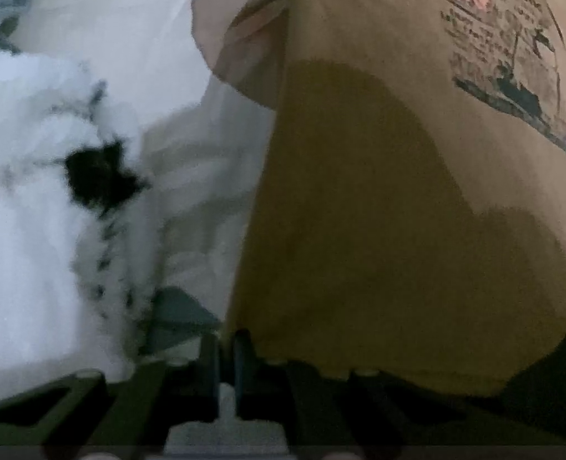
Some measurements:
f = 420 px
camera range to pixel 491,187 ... 29.1 centimeters.
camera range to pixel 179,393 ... 8.9 centimeters.
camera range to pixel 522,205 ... 30.2 centimeters.
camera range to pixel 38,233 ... 14.4 centimeters.
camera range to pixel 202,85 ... 25.1 centimeters.
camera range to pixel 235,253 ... 24.2 centimeters.
